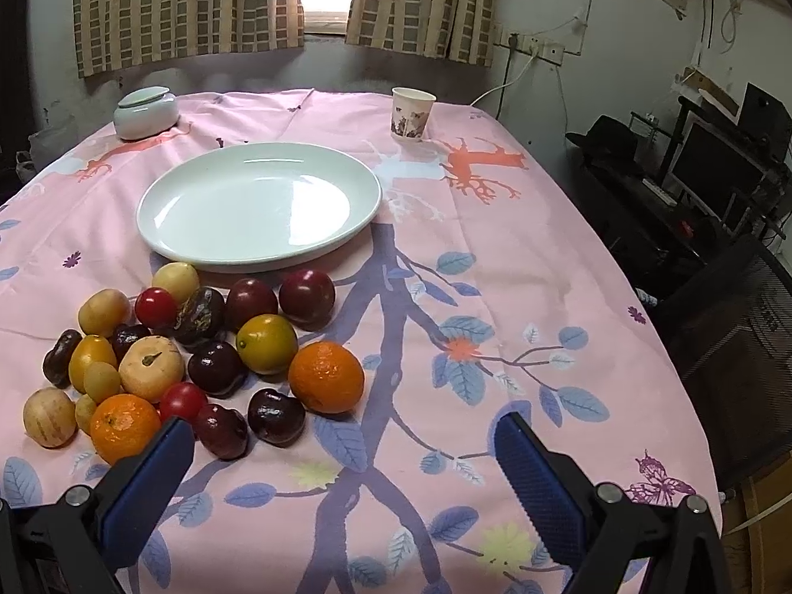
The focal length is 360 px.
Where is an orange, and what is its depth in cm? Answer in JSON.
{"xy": [325, 377], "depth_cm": 20.2}
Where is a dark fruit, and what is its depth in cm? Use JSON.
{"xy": [276, 417], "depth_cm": 19.6}
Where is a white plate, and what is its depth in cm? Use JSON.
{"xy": [269, 204], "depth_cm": 38.1}
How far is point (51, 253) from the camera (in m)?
0.318
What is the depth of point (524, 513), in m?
0.165
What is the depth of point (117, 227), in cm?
35.3
